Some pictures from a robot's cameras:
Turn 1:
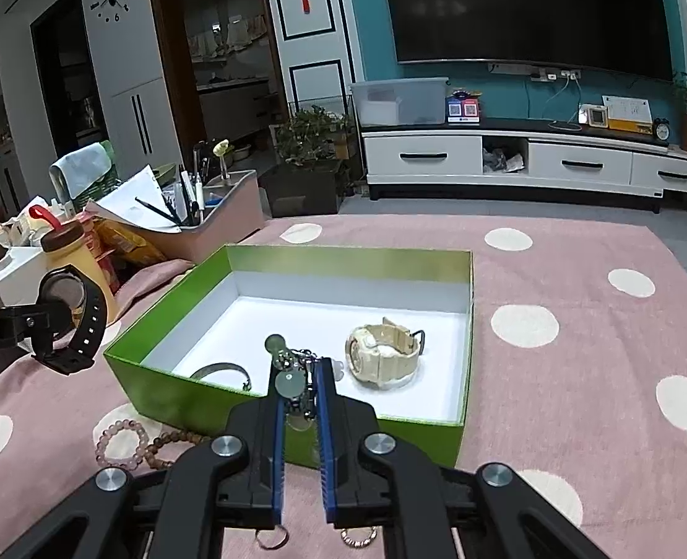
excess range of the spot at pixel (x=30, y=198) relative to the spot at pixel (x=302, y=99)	1.9 ft
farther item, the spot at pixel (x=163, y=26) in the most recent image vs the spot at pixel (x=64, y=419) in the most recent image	The spot at pixel (x=163, y=26) in the most recent image
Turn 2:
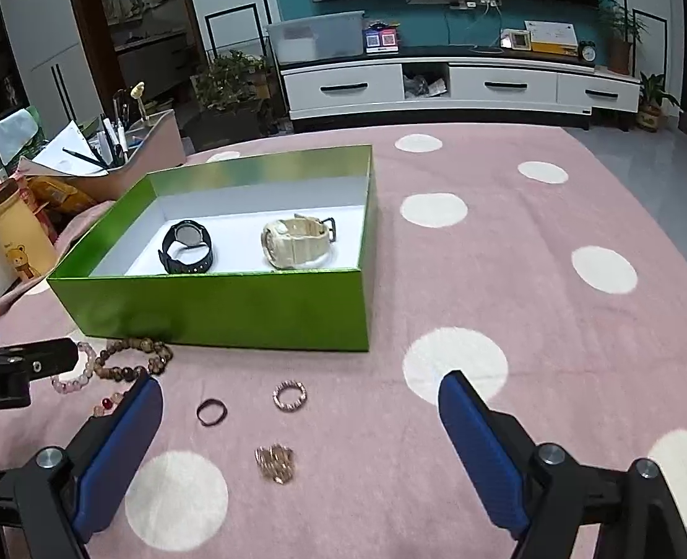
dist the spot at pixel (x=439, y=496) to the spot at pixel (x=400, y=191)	1.1 ft
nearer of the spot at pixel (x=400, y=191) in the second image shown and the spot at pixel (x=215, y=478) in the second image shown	The spot at pixel (x=215, y=478) in the second image shown
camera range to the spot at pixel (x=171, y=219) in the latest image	1.5 ft
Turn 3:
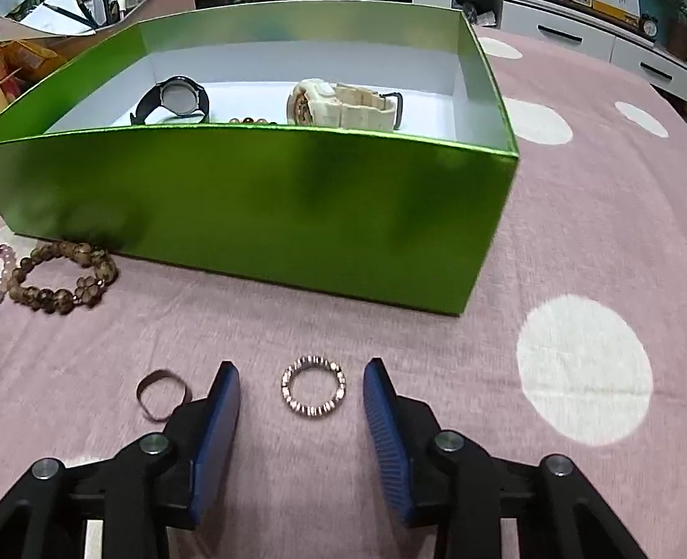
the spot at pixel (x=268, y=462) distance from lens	0.4 ft
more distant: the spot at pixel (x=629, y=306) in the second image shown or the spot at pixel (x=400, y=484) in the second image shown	The spot at pixel (x=629, y=306) in the second image shown
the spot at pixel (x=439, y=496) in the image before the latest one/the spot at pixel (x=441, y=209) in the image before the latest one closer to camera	The spot at pixel (x=439, y=496) in the image before the latest one
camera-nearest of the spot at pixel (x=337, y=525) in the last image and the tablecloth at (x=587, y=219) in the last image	The spot at pixel (x=337, y=525) in the last image
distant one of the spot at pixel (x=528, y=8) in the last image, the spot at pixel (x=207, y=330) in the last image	The spot at pixel (x=528, y=8) in the last image
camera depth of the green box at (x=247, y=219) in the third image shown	0.4 ft
